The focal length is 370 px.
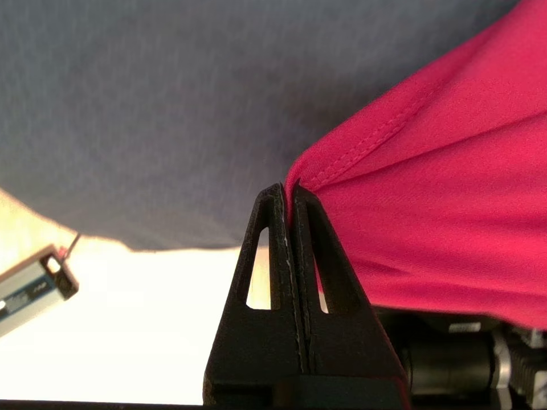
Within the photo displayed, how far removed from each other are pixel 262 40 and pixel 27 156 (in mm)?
121

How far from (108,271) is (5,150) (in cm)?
66.7

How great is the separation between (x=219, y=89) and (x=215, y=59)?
11 mm

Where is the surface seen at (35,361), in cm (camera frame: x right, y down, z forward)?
(-54.4, 35.8, 80.8)

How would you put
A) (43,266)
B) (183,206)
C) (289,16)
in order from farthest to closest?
(43,266), (183,206), (289,16)

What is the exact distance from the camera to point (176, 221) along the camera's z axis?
193mm

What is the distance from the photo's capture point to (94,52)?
0.137 metres

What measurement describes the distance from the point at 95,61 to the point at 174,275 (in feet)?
2.213

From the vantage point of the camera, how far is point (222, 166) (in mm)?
166

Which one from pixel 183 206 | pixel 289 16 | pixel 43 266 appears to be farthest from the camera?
pixel 43 266

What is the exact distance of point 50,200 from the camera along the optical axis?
0.191m

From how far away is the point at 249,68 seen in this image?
0.454 ft

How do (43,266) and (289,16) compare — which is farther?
(43,266)

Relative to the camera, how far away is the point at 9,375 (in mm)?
816

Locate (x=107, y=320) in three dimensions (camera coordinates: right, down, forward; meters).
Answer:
(-0.364, 0.254, 0.788)

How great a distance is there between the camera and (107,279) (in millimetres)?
773

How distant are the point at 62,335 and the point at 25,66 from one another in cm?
82.6

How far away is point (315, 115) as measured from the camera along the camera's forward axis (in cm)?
15.0

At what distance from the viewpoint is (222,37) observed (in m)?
0.133

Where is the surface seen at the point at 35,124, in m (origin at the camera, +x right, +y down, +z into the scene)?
(-0.104, -0.035, 0.156)

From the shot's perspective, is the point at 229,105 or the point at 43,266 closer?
the point at 229,105

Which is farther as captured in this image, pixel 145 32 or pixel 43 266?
pixel 43 266
